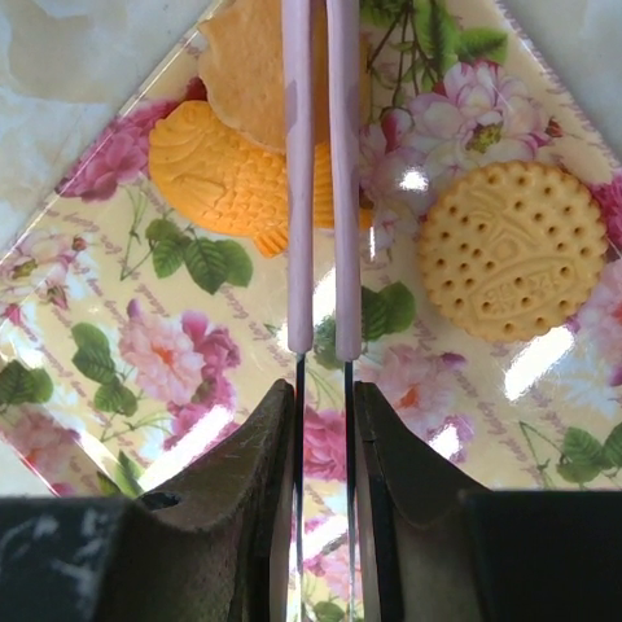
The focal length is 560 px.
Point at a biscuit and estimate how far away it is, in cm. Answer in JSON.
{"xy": [515, 242], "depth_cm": 14.3}
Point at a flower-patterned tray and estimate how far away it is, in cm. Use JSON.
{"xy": [117, 355], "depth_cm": 19.5}
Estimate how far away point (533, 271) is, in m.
0.144
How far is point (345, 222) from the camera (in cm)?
11.9
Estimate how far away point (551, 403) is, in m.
0.165
